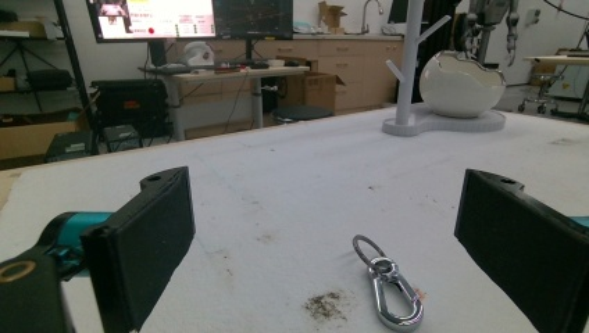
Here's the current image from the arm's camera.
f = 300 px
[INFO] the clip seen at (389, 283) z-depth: 18 centimetres.
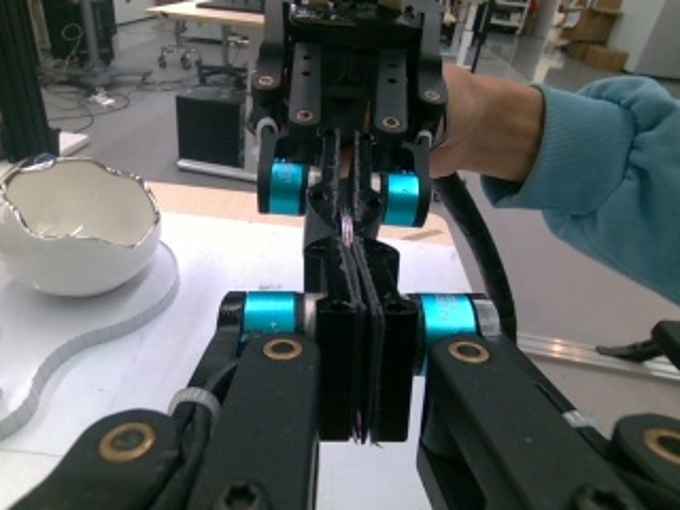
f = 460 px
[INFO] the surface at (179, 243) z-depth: 50 centimetres.
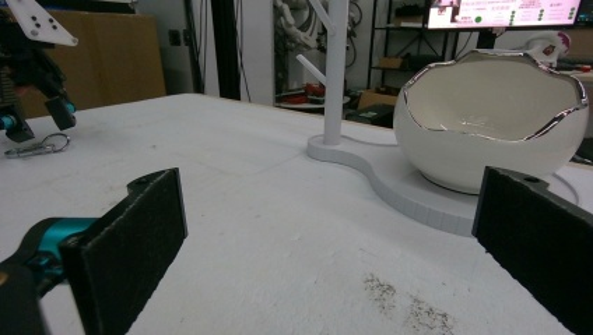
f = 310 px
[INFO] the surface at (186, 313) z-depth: 16 centimetres.
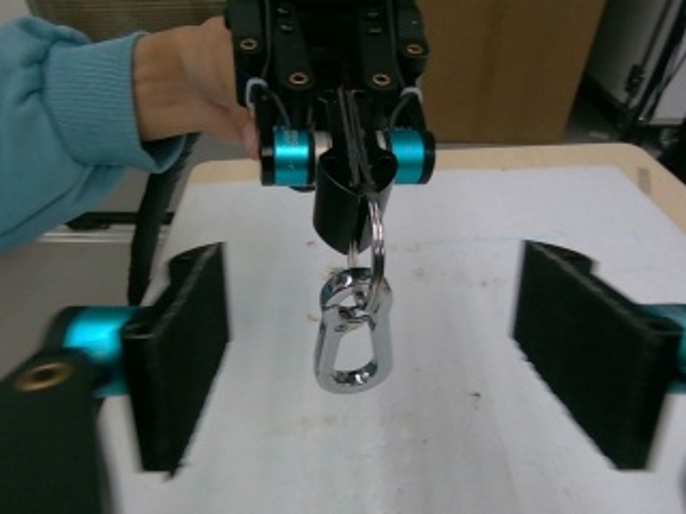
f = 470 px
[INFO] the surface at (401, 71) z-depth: 15 centimetres.
